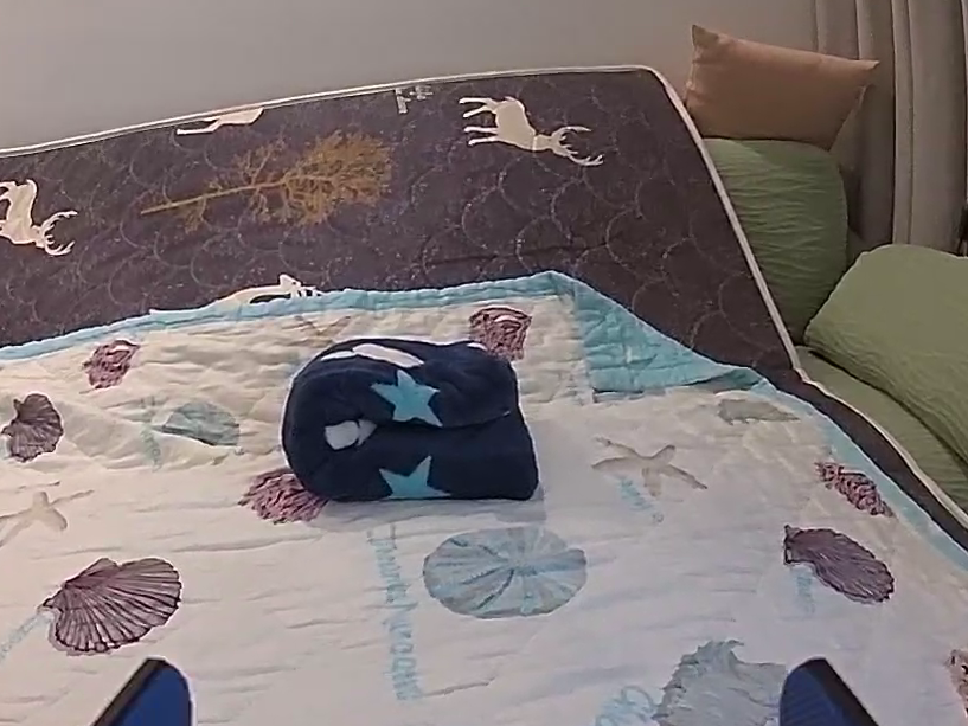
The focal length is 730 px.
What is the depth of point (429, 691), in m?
0.382
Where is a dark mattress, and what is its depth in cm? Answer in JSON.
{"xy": [446, 181], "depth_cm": 120.8}
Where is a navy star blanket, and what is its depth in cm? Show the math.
Pixel: (379, 417)
Edges: (283, 419), (522, 418)
Apparent size = sqrt((522 - 283)^2 + (419 - 418)^2) = 239 px
Actual size: about 19.4 cm
Depth = focal length * actual size / apparent size = 730 * 19.4 / 239 = 59.3 cm
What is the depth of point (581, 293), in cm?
107.0
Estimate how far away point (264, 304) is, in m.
1.038
